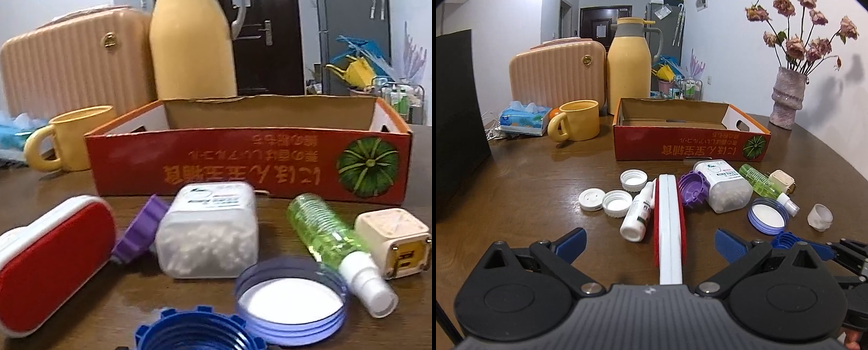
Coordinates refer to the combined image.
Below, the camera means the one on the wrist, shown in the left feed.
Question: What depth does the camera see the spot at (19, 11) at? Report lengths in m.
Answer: 2.860 m

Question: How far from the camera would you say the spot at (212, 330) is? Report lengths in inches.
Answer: 5.6 in

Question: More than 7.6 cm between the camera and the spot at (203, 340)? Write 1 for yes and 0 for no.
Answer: 1

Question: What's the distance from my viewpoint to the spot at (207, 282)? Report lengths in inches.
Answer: 10.2 in

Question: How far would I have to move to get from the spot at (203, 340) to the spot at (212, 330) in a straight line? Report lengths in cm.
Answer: 0.6 cm

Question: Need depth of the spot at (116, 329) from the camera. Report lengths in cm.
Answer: 21.8 cm

